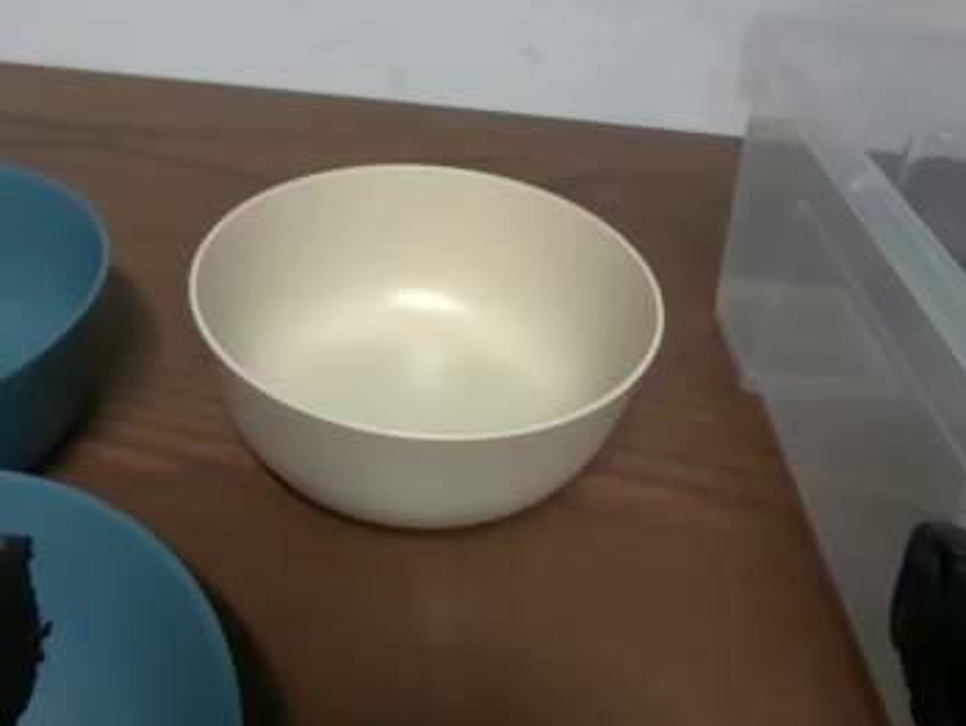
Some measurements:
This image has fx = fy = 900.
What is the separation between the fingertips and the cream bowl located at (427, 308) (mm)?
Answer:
The cream bowl located at (427, 308) is located 305mm from the end effector's fingertips.
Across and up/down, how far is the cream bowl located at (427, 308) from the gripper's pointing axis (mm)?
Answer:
The sideways and vertical offset from the gripper's axis to the cream bowl located at (427, 308) is 10mm to the left and 124mm down.
